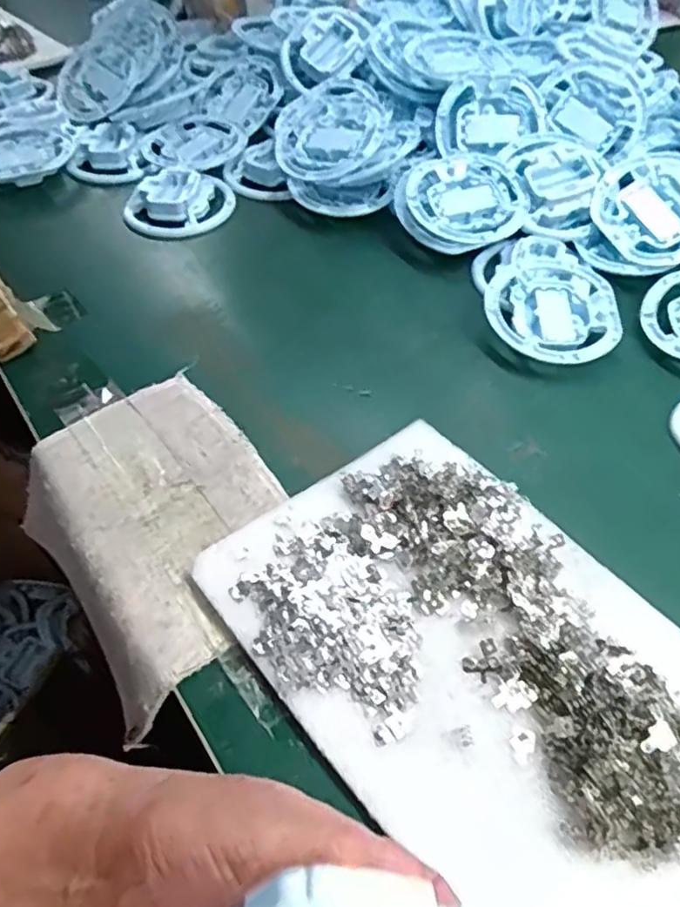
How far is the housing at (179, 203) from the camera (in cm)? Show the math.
Opposite edges: (125, 203), (236, 203)
Physical span ~ 10.5 cm
Span in pixels = 236 - 125 = 111 px
Focal length ~ 650 px
Depth = focal length * physical span / span in pixels = 650 * 10.5 / 111 = 61.5 cm
